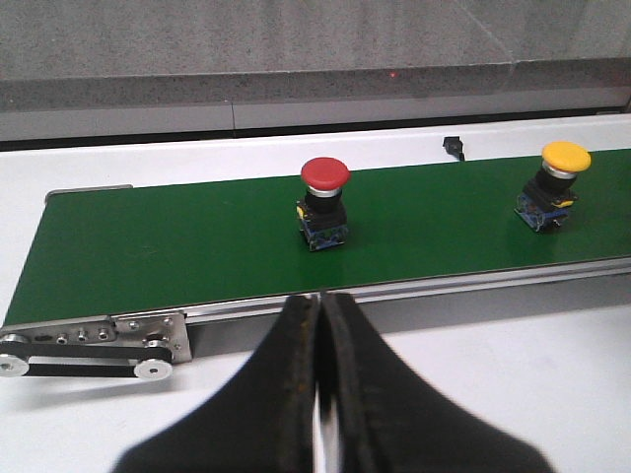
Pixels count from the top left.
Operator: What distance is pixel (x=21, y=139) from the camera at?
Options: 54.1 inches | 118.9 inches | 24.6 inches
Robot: 24.6 inches
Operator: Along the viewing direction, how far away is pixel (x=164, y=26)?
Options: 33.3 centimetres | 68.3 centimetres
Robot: 68.3 centimetres
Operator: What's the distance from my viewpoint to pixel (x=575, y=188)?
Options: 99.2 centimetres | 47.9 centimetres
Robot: 47.9 centimetres
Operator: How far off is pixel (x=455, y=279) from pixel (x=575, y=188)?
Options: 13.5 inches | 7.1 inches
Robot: 7.1 inches
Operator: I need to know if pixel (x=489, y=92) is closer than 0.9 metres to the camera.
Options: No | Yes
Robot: Yes
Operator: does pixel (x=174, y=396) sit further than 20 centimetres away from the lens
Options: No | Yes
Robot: Yes
